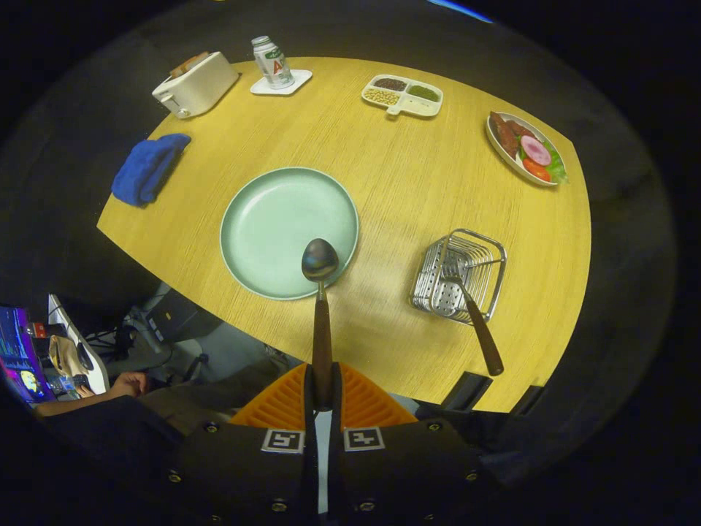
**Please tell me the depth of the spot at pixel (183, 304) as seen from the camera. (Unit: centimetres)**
74

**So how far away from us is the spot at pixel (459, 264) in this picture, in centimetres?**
32

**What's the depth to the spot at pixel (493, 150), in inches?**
14

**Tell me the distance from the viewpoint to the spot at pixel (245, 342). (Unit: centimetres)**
106

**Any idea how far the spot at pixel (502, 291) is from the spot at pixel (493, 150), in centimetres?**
30

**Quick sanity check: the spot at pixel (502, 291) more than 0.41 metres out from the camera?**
No

